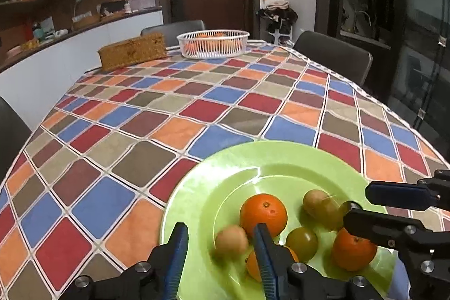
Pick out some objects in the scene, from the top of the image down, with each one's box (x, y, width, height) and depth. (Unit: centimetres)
1. black chair: [141, 20, 64, 27]; 89.7 cm
2. white plastic basket: [177, 30, 72, 30]; 57.8 cm
3. black chair: [294, 31, 79, 55]; 46.7 cm
4. brown wicker basket: [98, 33, 69, 38]; 62.8 cm
5. orange fruit: [185, 41, 13, 12]; 59.6 cm
6. orange fruit: [240, 194, 48, 44]; 15.7 cm
7. brown egg: [214, 225, 34, 32]; 15.0 cm
8. green round fruit: [285, 227, 33, 36]; 14.7 cm
9. orange fruit: [332, 228, 45, 43]; 13.0 cm
10. orange fruit: [245, 247, 54, 35]; 13.7 cm

